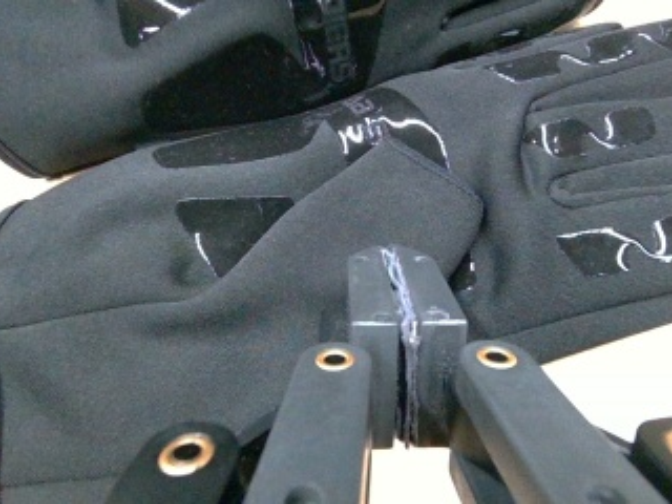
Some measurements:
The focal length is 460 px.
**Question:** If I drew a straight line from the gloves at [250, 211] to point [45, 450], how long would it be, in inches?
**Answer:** 2.8

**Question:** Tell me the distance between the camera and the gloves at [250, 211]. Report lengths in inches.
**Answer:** 4.7

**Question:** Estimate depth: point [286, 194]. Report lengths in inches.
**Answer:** 4.8

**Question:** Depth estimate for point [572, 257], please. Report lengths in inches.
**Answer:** 4.4

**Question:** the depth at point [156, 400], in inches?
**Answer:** 4.0

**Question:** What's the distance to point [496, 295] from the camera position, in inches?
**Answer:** 4.4

